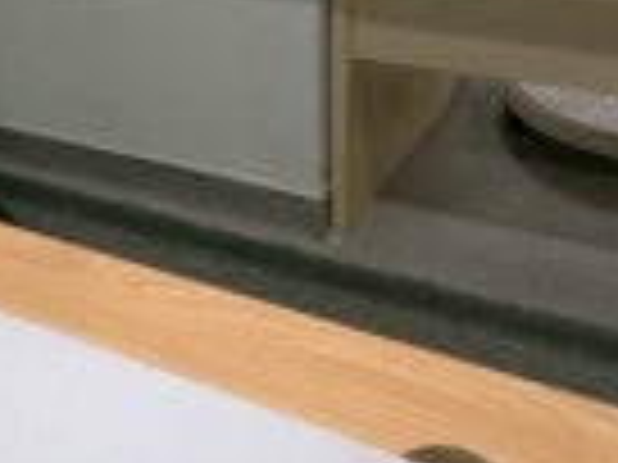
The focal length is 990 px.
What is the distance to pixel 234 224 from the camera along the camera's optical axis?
1.727m

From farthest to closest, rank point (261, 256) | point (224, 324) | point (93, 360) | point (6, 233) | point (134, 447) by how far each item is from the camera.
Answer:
point (261, 256), point (6, 233), point (224, 324), point (93, 360), point (134, 447)

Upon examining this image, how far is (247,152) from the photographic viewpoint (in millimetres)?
1679

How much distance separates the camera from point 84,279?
1.902ft

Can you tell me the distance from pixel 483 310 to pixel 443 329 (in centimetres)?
7.5

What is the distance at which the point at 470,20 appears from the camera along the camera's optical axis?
144.7cm

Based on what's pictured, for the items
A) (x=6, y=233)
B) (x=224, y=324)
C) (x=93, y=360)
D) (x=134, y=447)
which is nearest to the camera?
(x=134, y=447)

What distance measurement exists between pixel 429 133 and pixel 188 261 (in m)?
0.611

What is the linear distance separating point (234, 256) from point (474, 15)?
53.0 cm

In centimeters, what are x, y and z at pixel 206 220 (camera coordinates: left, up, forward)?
(18.4, 2.0, 174.7)

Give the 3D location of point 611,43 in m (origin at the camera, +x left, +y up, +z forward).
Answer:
(-0.388, 0.247, 1.392)

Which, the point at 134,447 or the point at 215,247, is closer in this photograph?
the point at 134,447

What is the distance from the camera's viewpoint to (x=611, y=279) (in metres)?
1.581

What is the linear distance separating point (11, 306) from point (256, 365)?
15.4 centimetres

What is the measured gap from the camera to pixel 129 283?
0.577m

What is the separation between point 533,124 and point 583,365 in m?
0.605

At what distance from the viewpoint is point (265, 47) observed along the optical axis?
156.4cm

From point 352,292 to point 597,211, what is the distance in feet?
1.520

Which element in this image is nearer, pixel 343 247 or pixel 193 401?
pixel 193 401

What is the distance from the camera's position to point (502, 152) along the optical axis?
1.924 metres

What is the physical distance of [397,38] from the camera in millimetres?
1505

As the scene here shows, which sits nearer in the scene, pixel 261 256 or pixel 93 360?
pixel 93 360

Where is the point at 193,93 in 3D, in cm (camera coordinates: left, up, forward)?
(19.8, 23.3, 166.1)
